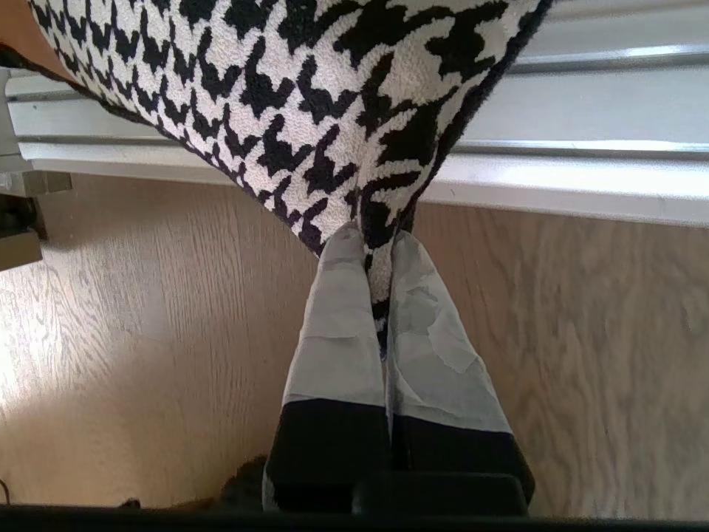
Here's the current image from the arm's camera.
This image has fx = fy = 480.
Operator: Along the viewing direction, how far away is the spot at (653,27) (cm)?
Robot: 21.5
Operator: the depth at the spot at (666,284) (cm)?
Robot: 30.3
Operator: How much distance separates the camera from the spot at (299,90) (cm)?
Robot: 14.5
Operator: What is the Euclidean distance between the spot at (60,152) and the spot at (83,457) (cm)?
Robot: 56.4
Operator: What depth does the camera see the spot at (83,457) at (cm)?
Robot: 77.0
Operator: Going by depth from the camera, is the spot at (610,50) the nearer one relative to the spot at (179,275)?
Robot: Yes.
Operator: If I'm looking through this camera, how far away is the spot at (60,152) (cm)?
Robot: 45.1
